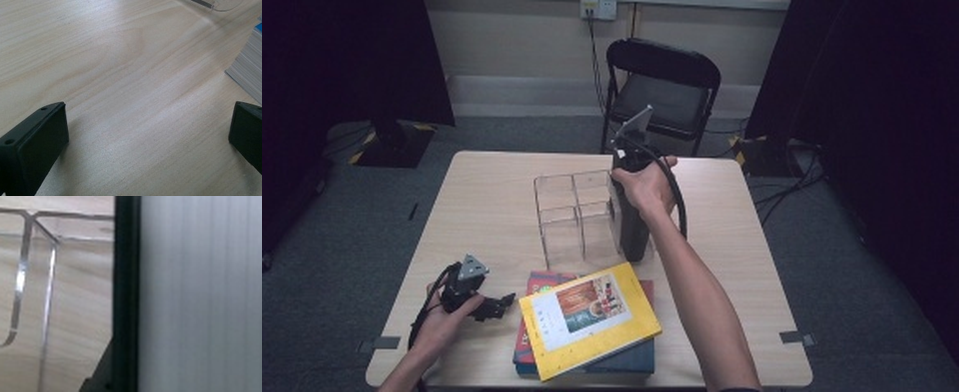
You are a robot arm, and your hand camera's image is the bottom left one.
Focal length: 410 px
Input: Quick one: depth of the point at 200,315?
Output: About 5.7 cm.
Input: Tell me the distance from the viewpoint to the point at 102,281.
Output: About 27.3 cm.
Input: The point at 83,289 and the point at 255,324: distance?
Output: About 22.4 cm.
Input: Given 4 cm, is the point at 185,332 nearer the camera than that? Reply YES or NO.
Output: NO.
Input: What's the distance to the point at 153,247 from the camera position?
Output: About 5.9 cm.
